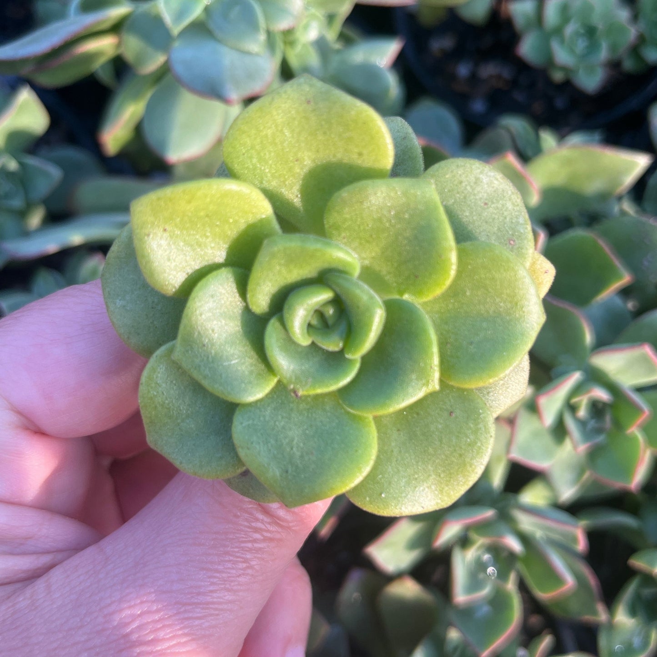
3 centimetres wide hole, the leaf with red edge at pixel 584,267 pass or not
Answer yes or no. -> yes
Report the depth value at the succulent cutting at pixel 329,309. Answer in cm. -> I'd say 13.7 centimetres.
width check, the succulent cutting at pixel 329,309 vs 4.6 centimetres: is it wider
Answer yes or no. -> yes
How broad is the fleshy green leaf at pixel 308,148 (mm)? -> Roughly 24 millimetres.
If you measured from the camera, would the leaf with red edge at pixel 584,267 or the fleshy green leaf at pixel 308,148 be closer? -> The fleshy green leaf, it seems.
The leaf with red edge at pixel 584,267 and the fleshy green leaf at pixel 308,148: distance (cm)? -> Estimated: 9.3 centimetres.
